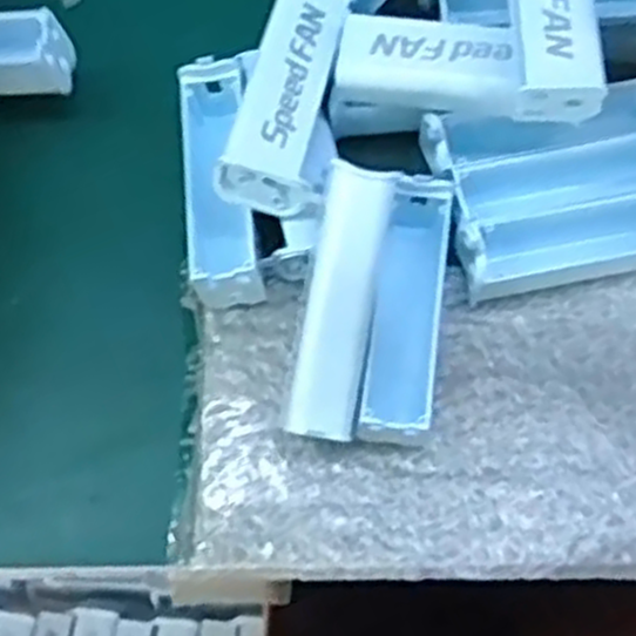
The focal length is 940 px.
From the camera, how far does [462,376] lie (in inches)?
14.84

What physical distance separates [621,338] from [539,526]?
83 millimetres

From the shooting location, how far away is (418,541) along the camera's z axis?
0.357 meters

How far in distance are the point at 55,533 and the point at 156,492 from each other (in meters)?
0.040

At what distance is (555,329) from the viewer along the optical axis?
37.9 centimetres

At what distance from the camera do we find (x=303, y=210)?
369 mm

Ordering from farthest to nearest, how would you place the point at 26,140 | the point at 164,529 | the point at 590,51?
the point at 26,140 → the point at 164,529 → the point at 590,51

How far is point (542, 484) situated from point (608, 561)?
0.035 m

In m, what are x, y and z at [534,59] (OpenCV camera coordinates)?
(0.079, -0.094, 0.331)

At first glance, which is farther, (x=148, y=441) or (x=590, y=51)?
(x=148, y=441)

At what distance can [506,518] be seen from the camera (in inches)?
14.05

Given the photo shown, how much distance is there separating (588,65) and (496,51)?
1.66 inches

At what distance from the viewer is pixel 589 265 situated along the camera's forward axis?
38.3 centimetres

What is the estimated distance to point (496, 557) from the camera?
0.353 meters

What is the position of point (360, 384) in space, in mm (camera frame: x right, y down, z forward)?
(16, 23, 346)

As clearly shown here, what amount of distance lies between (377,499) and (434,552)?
0.093 feet

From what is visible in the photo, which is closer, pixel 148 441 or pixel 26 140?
pixel 148 441

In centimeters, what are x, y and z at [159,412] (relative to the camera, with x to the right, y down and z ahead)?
(-6.3, 3.7, 38.9)

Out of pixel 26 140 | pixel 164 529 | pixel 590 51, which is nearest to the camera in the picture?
pixel 590 51

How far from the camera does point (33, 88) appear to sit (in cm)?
40.3

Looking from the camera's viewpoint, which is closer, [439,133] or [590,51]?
[590,51]

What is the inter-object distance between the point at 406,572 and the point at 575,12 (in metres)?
0.215

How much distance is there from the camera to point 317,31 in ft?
1.243
